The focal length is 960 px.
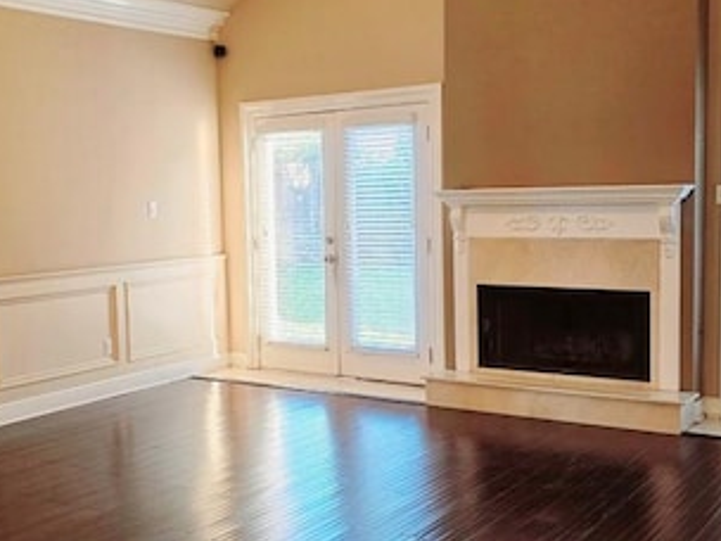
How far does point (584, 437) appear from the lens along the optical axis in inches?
230

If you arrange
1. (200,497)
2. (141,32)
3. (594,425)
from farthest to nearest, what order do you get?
(141,32), (594,425), (200,497)

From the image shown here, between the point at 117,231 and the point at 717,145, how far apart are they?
13.5 ft

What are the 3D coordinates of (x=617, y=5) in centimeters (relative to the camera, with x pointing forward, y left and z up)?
(602, -153, 160)

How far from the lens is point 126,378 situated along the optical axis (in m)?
7.15

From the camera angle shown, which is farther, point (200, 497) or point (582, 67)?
point (582, 67)

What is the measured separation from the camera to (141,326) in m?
7.27

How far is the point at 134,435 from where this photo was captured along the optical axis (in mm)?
5858

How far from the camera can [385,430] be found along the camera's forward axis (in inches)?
235

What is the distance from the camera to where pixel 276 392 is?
709 centimetres

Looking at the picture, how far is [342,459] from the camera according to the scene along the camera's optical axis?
5341 mm

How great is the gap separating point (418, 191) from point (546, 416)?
1.83 m

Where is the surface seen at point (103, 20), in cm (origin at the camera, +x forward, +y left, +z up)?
(687, 190, 184)

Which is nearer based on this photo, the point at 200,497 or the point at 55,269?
the point at 200,497

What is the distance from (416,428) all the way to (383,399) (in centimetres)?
80

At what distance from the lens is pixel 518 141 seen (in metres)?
6.40

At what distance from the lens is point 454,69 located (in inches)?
260

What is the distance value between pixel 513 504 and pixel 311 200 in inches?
140

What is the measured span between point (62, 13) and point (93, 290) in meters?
1.99

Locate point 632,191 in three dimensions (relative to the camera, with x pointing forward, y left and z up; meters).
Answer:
(5.91, -1.59, 0.47)

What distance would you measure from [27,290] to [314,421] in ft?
6.99

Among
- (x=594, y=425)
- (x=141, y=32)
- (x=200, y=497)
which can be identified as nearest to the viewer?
(x=200, y=497)

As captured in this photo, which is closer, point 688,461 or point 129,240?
point 688,461
